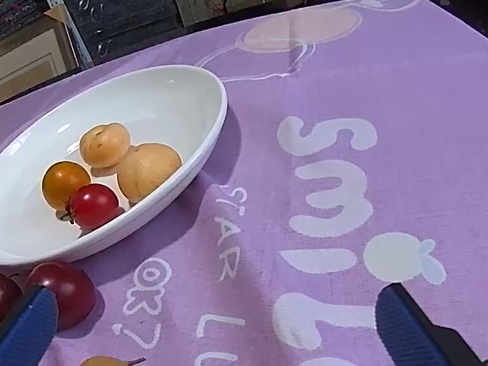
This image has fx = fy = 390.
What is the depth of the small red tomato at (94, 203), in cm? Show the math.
True span: about 3.3 cm
Edges: (72, 219), (113, 192)
Span in pixels = sqrt((113 - 72)^2 + (219 - 192)^2) = 49 px
Distance = focal length * true span / span in pixels = 390 * 3.3 / 49 = 26.3 cm
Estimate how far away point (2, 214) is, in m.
0.32
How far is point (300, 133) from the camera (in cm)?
28.3
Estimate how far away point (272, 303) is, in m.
0.17
